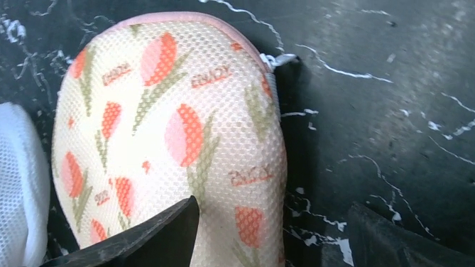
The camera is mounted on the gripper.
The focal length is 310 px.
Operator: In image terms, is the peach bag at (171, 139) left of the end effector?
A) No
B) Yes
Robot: B) Yes
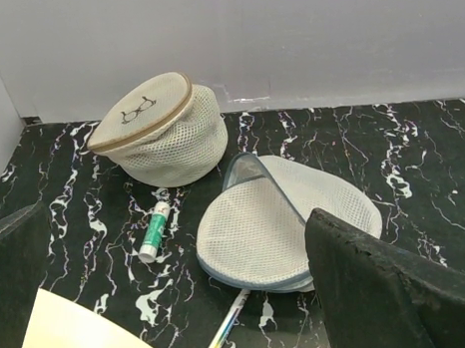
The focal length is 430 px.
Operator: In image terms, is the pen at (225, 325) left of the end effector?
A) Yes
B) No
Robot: B) No
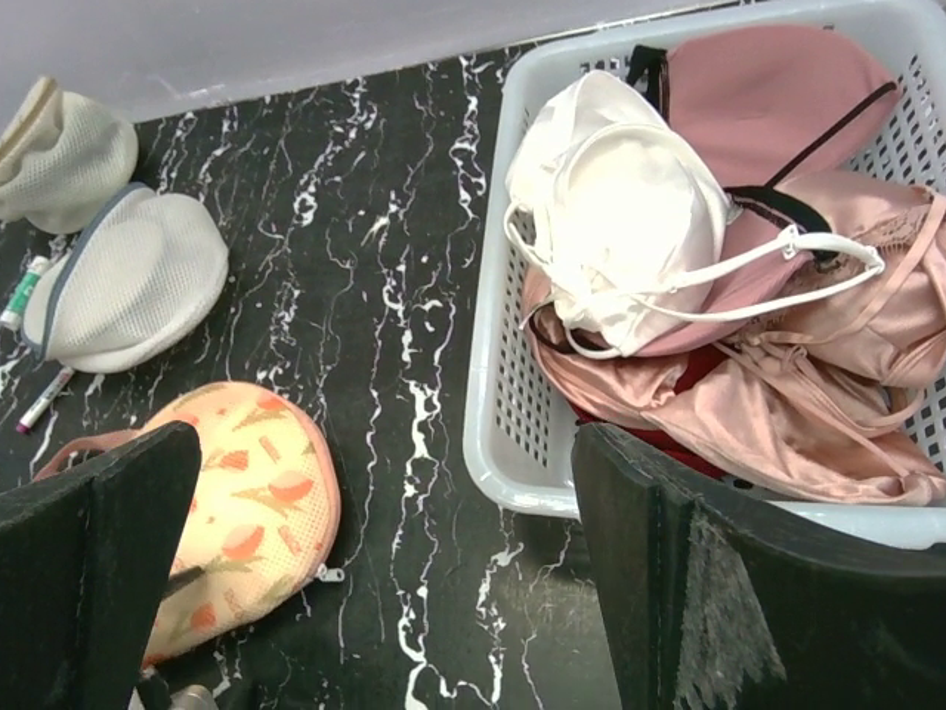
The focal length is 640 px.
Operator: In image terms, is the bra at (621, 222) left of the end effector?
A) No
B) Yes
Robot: A) No
